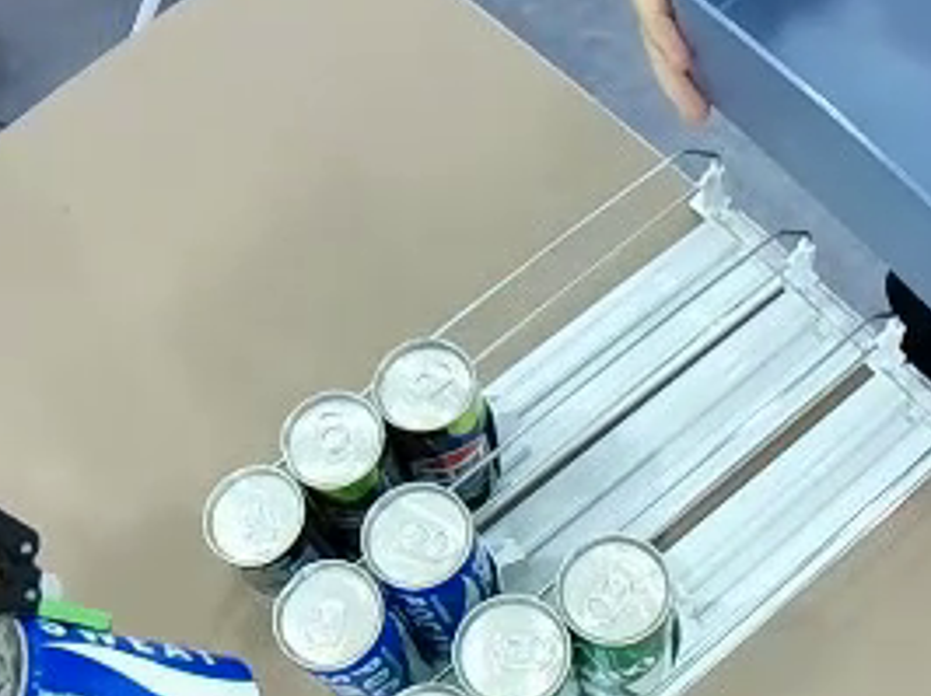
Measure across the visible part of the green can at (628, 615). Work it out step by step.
True span ≈ 4.6 cm
Edges: (570, 630), (672, 604)
Apparent span = √((672 - 570)² + (630 - 604)²) = 105 px
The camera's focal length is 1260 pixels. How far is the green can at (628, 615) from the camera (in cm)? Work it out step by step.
Depth = focal length × true span / apparent span = 1260 × 4.6 / 105 = 55.2 cm
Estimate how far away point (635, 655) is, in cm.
56.7
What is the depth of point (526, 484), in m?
0.72
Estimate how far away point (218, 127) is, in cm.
85.5
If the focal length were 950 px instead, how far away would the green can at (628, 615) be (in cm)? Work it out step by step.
Depth = focal length × true span / apparent span = 950 × 4.6 / 105 = 41.6 cm
